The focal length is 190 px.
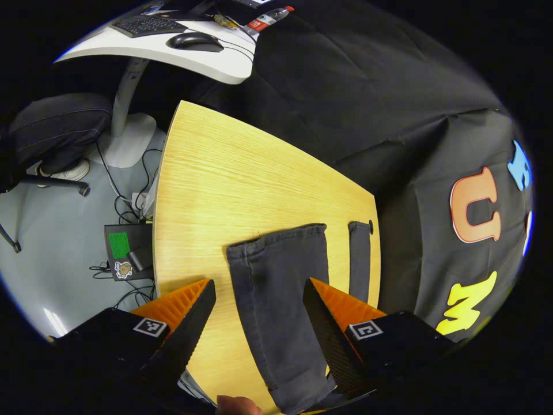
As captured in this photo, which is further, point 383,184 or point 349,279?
point 383,184

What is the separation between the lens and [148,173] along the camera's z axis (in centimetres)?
70.1

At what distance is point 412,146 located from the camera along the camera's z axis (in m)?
0.49

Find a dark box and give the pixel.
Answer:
(128,250)

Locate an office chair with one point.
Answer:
(59,182)

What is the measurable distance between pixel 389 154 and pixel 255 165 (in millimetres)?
605

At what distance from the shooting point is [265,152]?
0.829ft

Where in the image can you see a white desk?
(169, 52)

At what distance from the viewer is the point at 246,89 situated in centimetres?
60.1

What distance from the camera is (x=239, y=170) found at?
0.21 meters

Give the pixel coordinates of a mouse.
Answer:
(195, 41)

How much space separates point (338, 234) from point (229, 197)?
25.9 centimetres

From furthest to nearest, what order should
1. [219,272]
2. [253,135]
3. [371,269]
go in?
[371,269] → [253,135] → [219,272]

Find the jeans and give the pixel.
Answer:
(279, 305)

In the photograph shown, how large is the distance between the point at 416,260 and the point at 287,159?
57.0cm

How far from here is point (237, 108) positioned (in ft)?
2.25

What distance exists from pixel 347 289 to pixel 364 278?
0.12 m

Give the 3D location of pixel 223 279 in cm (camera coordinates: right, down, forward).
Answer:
(-5.0, 7.9, 16.1)

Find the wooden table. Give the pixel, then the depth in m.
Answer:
(222, 184), 0.185 m

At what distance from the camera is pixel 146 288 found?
565mm

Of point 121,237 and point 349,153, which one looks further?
point 349,153

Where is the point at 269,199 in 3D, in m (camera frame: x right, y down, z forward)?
(-0.009, -0.011, 0.237)

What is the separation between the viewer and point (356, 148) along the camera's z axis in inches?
28.34
